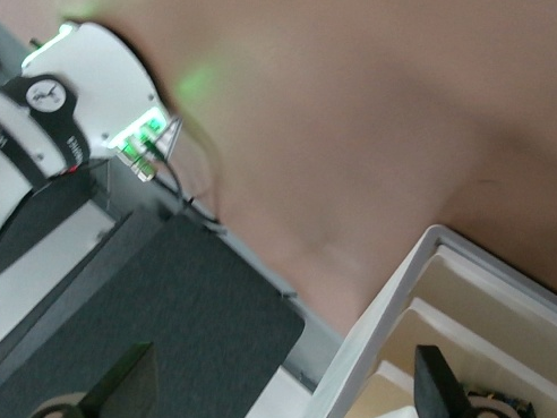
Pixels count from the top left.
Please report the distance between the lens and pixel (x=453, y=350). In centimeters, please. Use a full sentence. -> Pixel (x=453, y=350) lies at roughly 40.7 centimeters from the camera.
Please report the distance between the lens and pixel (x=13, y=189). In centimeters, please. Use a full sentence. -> The z-distance from the camera to pixel (x=13, y=189) is 49.8 centimeters.
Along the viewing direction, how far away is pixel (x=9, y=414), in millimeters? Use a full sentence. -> Pixel (x=9, y=414) appears at a camera distance of 2273 millimeters.
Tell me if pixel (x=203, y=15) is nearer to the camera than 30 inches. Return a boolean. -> true
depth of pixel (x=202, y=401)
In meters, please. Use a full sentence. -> From where the picture was taken, pixel (x=202, y=401) is about 2.593 meters away.
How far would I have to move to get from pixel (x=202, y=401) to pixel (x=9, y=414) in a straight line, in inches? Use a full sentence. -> The segment joining pixel (x=202, y=401) and pixel (x=9, y=414) has a length of 37.1 inches.
